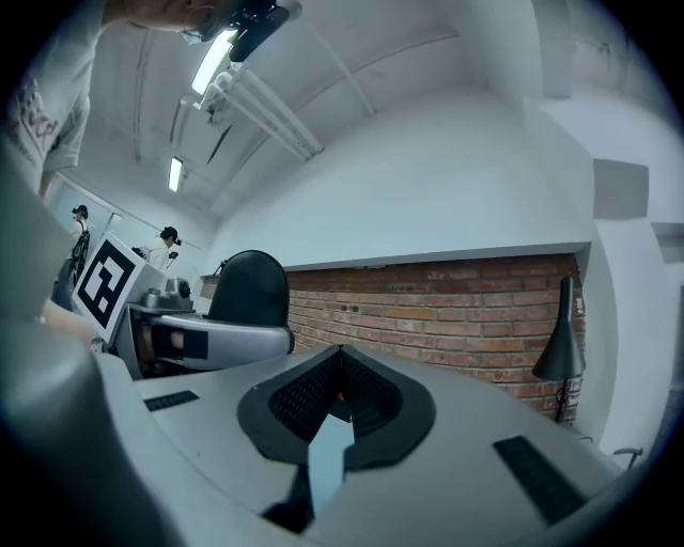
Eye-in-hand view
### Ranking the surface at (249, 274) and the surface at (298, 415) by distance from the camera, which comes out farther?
The surface at (249, 274) is farther.

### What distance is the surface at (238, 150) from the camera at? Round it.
Its depth is about 1.92 m.

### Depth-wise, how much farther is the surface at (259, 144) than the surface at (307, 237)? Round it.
The gap is 0.69 m.

